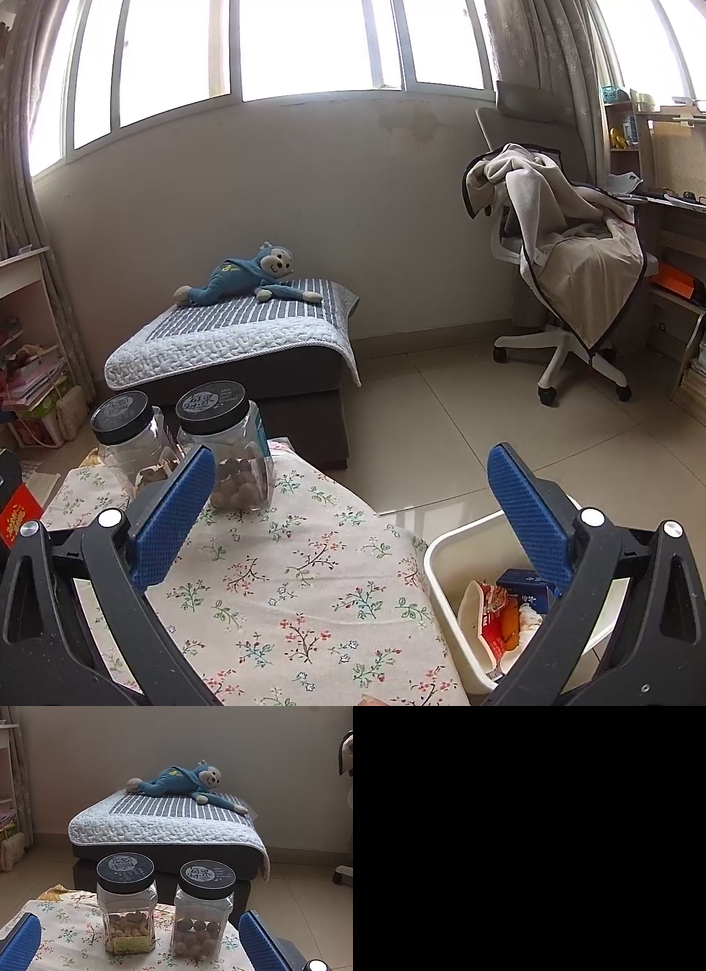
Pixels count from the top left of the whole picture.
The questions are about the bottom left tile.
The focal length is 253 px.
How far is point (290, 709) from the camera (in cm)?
94.4
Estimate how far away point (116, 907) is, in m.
0.385
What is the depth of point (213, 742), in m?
1.092
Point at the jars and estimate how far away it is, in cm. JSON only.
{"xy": [125, 906], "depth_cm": 38.5}
